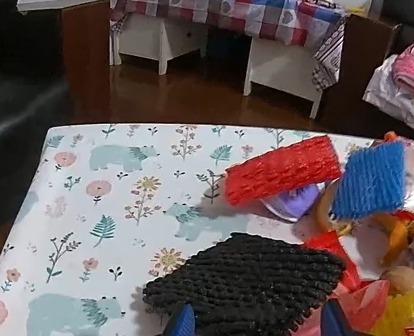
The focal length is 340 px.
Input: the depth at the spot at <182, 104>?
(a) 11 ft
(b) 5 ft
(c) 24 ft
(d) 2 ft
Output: (b) 5 ft
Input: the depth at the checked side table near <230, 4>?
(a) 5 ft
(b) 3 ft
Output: (a) 5 ft
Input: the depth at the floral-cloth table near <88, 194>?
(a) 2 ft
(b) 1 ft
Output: (b) 1 ft
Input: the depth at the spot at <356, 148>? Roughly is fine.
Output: 1 ft
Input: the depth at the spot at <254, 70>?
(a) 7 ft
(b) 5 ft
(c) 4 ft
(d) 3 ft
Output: (b) 5 ft
